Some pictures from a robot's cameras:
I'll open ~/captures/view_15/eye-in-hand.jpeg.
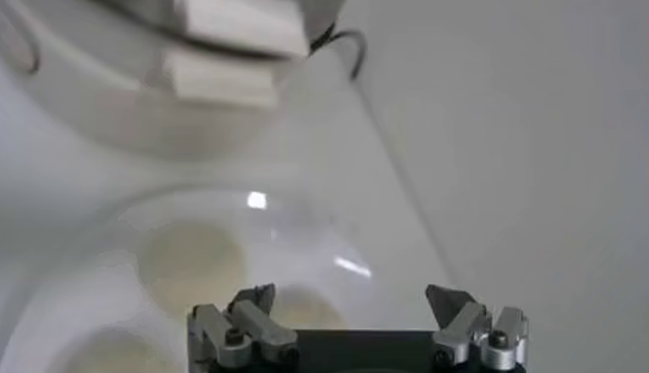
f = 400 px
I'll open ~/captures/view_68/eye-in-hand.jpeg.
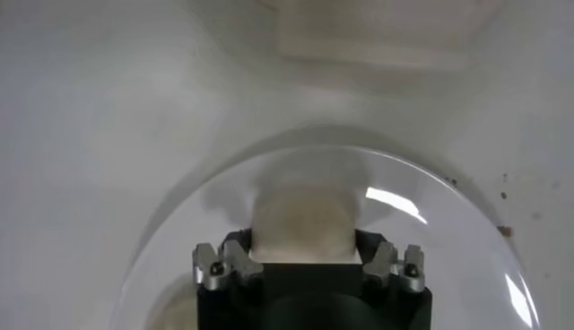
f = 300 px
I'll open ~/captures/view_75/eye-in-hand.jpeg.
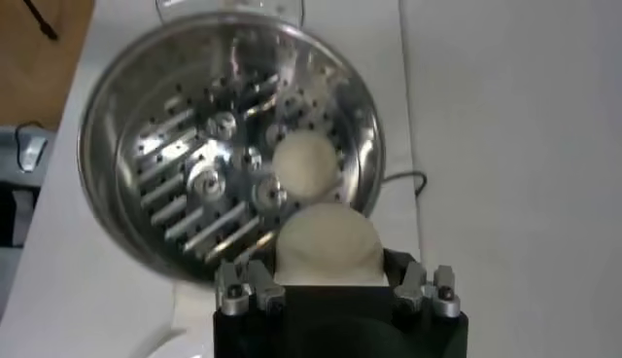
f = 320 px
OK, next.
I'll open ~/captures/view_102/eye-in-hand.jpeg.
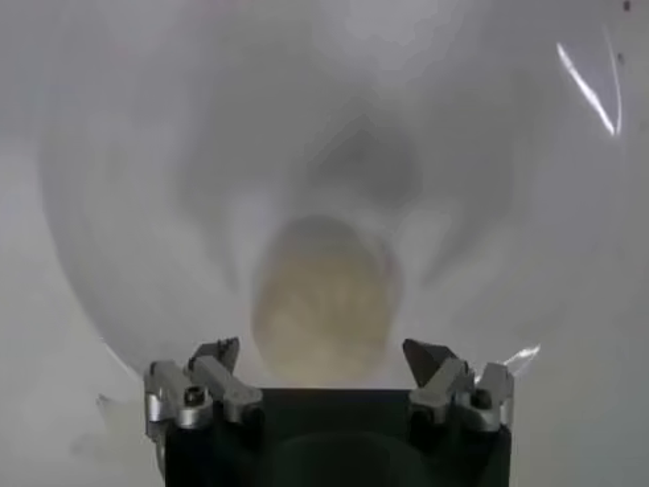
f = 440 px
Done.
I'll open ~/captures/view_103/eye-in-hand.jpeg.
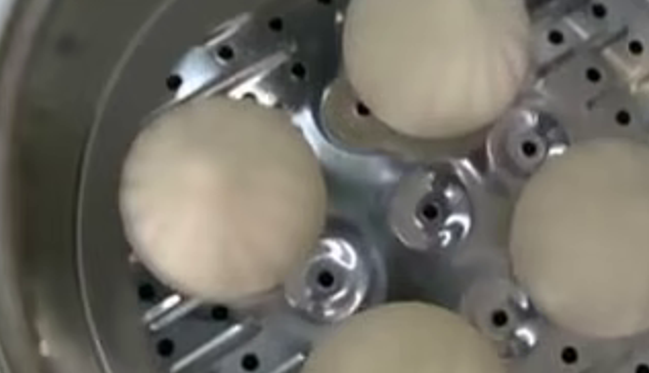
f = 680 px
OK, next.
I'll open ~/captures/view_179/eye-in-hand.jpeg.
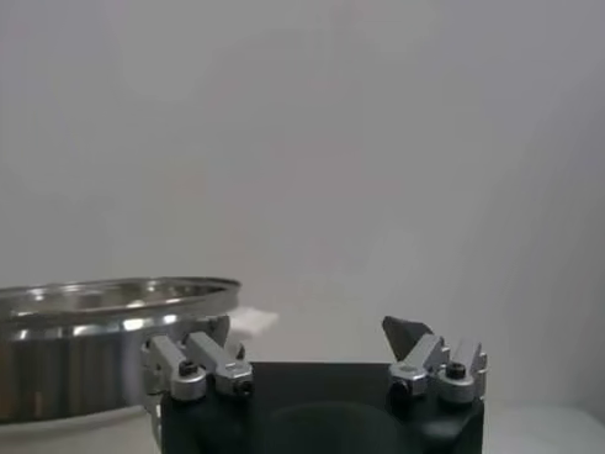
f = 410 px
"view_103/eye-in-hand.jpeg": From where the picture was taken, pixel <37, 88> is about 24.1 centimetres away.
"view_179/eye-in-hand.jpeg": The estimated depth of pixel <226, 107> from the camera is 62.6 centimetres.
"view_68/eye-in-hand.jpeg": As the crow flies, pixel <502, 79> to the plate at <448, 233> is 14.3 centimetres.
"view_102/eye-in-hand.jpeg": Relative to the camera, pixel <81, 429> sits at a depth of 25.4 centimetres.
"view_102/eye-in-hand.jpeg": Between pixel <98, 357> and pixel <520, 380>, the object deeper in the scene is pixel <520, 380>.
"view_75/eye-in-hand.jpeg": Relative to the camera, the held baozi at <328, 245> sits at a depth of 21.2 centimetres.
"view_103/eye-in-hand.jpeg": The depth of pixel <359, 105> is 30.3 centimetres.
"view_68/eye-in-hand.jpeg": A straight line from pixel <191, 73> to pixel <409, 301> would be 22.9 centimetres long.
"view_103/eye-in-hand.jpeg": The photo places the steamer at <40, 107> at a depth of 24.4 centimetres.
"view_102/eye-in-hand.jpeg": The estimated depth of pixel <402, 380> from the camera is 27.7 centimetres.
